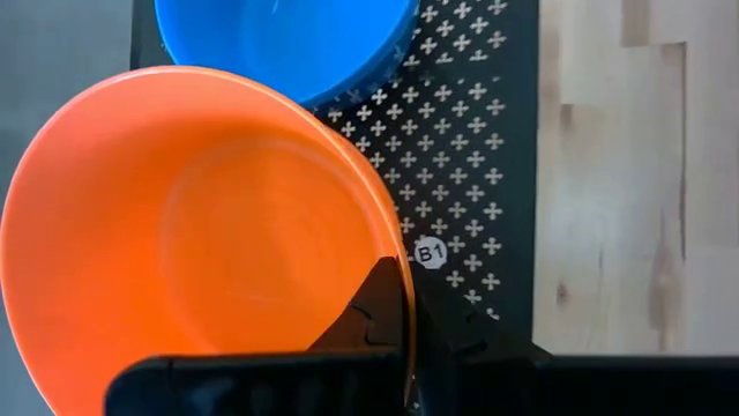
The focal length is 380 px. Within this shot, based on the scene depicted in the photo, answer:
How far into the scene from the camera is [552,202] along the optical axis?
306 millimetres

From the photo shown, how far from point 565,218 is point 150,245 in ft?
0.95

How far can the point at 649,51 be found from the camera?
0.29m

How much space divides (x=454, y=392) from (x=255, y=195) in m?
0.10

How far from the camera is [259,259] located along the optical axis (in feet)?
0.46

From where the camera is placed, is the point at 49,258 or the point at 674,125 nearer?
the point at 49,258

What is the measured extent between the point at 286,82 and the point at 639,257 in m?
0.29

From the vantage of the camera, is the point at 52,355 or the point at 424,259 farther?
the point at 424,259

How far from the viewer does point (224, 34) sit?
0.18 metres

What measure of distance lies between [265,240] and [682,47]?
34.2 cm

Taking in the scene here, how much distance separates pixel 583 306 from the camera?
0.30 m

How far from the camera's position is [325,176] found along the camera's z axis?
12.7 cm

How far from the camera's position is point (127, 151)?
117 millimetres

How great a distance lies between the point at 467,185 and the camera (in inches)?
6.96

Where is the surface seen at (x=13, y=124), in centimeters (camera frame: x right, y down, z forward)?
(-159.7, -38.8, 164.5)

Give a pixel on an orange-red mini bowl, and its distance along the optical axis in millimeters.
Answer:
[198,231], 141 millimeters

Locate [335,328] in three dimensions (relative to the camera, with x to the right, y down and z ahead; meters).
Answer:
(-0.007, 0.021, 0.066)

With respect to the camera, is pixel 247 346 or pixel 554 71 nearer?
pixel 247 346
